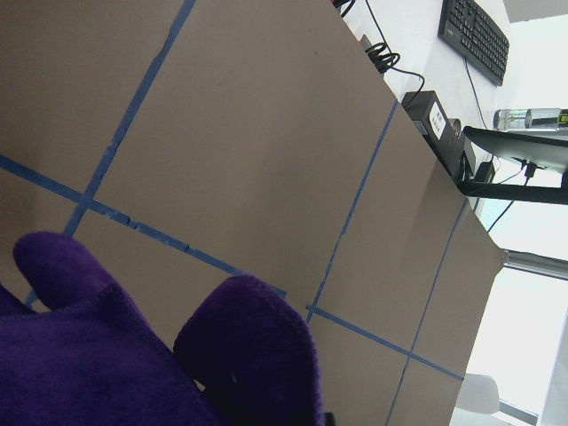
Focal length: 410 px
What's the depth to the spot at pixel (396, 312)?
Options: 178.6 centimetres | 87.7 centimetres
87.7 centimetres
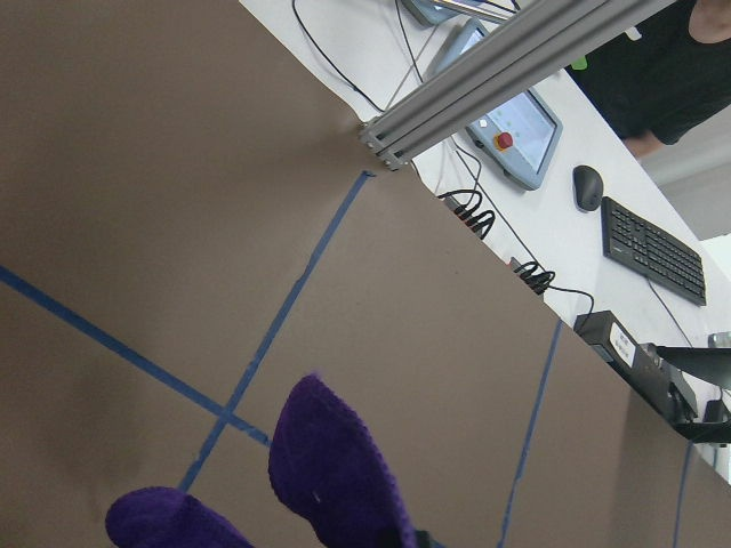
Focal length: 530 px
What's the depth to the spot at pixel (168, 67)?
Options: 92.5 centimetres | 54.9 centimetres
54.9 centimetres
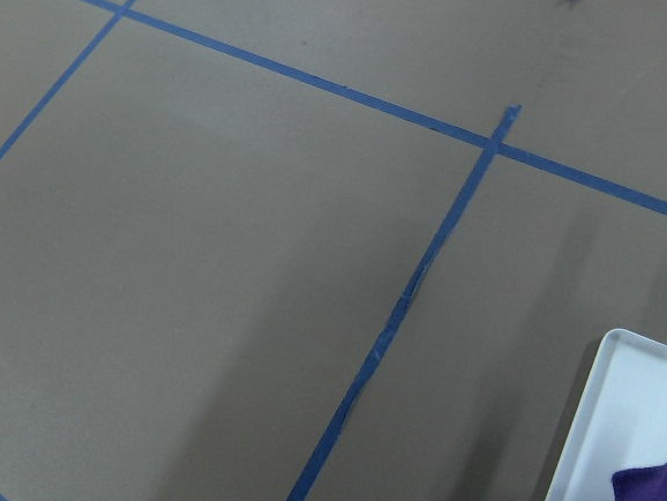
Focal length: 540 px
What's the depth to the spot at pixel (174, 61)?
Options: 51.0 centimetres | 173.2 centimetres | 94.0 centimetres
51.0 centimetres
